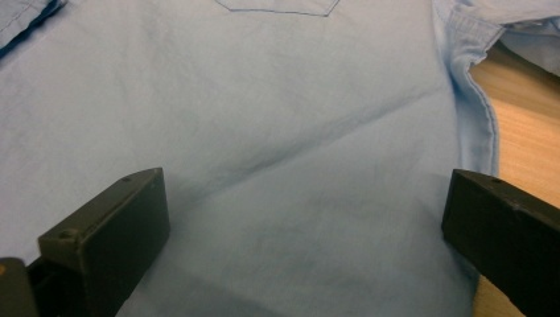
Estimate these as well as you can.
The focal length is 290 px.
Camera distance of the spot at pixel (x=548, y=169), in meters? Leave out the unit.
0.108
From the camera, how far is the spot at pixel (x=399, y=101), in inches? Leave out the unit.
4.7
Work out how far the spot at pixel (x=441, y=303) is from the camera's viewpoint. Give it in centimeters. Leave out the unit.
8.8
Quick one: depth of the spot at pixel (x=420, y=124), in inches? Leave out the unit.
4.5
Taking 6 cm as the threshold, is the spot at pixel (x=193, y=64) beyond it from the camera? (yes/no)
Yes.
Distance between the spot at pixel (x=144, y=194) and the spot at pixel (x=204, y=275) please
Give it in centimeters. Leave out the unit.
3.5
